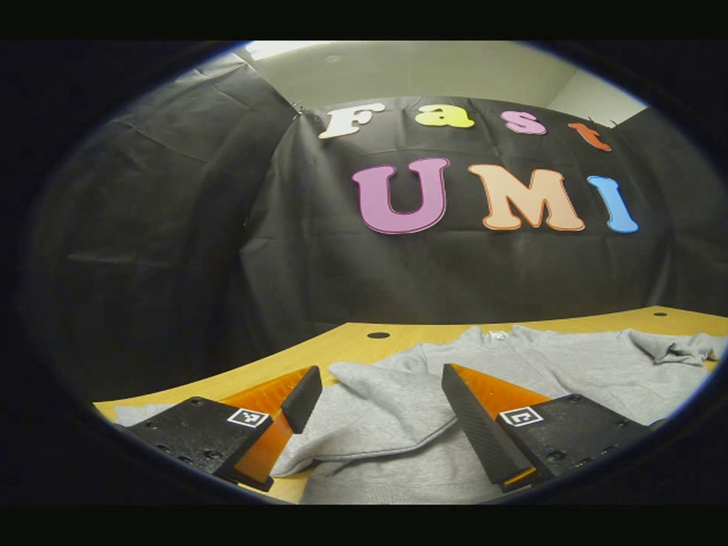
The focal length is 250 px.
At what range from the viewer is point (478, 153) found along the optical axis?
0.66m

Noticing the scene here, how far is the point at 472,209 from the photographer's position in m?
0.65

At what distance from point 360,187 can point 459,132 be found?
43.2 cm

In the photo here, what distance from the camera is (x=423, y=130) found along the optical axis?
698 mm

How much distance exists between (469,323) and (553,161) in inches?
28.47

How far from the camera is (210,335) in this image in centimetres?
61.4

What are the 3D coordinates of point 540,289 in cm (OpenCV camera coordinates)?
(52.7, 5.2, 58.7)

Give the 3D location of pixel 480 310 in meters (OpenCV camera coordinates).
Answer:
(0.348, 0.127, 0.658)

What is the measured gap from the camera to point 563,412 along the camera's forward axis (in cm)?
5.5

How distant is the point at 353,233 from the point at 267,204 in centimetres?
33.1

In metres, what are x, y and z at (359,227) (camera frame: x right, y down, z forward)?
(-0.017, -0.160, 0.746)

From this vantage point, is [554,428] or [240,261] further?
[240,261]

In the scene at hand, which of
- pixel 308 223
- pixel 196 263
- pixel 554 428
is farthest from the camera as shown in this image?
pixel 308 223

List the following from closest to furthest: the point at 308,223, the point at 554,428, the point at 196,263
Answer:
the point at 554,428, the point at 196,263, the point at 308,223

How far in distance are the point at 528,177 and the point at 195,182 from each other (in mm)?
1020

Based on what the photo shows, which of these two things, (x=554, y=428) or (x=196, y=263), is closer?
(x=554, y=428)

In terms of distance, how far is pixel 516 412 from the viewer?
2.62 inches

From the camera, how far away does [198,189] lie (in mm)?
526

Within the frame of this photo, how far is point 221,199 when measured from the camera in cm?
62.1

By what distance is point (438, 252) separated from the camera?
0.69 metres

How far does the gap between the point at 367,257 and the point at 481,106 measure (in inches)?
33.36

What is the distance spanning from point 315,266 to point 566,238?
828 millimetres
